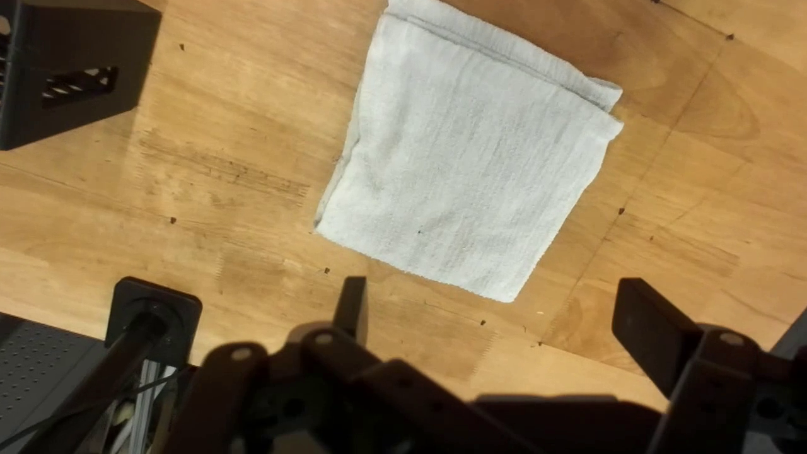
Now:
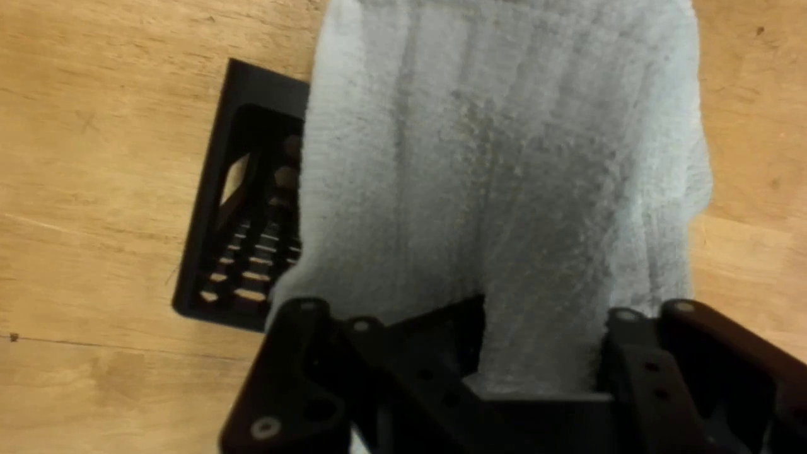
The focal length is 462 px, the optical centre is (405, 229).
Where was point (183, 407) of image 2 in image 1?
out of view
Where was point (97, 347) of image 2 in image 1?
out of view
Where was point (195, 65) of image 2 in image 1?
out of view
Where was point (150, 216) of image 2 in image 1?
out of view
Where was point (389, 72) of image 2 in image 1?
out of view
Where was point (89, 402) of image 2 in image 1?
out of view
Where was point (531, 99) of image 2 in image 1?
out of view
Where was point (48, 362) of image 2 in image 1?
out of view
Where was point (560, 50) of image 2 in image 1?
out of view
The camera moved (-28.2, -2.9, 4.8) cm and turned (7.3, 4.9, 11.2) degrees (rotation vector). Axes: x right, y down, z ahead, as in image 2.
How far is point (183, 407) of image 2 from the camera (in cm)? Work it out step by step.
Same point in image 1: out of view, so can't triangulate
Depth: about 29.3 cm
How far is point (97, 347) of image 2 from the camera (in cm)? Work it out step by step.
Same point in image 1: out of view, so can't triangulate
Depth: about 27.3 cm
